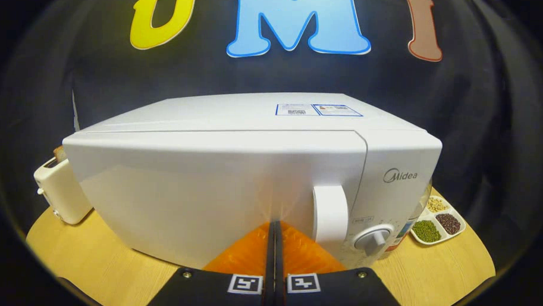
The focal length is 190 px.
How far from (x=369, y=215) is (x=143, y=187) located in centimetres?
18.7

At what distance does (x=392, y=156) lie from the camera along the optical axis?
0.11m

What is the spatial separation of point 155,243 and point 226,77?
1.538 ft

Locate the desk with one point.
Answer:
[88,267]

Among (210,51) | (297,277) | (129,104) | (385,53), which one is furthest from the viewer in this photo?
(129,104)

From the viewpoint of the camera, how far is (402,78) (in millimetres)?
394

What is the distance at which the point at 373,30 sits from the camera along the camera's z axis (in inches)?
13.61

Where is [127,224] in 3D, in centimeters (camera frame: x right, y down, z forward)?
(-18.0, 10.3, 17.8)

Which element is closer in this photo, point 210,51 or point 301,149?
point 301,149

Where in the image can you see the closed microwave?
(249,175)

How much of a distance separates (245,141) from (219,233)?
104 mm

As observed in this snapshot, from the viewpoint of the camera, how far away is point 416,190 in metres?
0.12

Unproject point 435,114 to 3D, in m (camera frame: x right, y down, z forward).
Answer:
(0.479, -0.125, 0.411)

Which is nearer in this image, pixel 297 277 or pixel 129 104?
pixel 297 277

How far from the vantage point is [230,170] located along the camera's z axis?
0.12 metres

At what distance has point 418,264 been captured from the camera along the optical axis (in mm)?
195

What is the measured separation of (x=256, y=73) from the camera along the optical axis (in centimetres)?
46.4

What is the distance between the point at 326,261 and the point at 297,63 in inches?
18.54

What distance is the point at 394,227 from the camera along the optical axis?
14.6 centimetres
